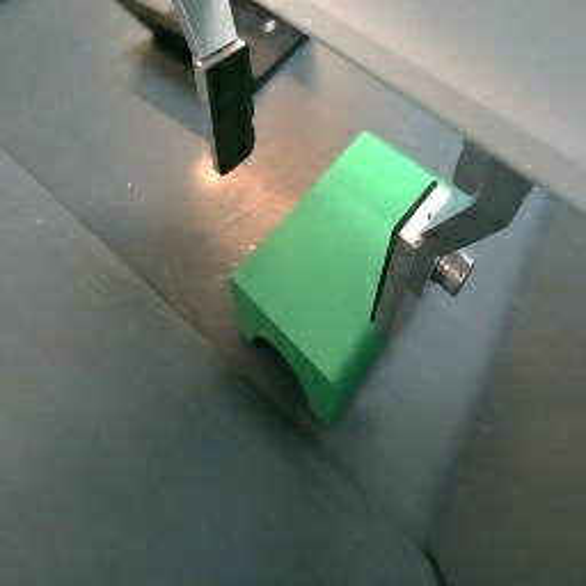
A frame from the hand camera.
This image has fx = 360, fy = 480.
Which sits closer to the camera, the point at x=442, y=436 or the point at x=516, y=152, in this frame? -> The point at x=516, y=152 is the nearer one.
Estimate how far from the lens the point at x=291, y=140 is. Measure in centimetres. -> I'd estimate 24.7 cm.
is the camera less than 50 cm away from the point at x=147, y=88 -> Yes
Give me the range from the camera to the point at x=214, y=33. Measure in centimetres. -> Somewhere near 14.1 cm.
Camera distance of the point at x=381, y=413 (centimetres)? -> The depth is 16.2 cm.
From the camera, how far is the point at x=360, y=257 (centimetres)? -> Approximately 15.6 cm.
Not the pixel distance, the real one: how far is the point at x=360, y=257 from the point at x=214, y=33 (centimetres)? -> Straight line: 9.1 cm.
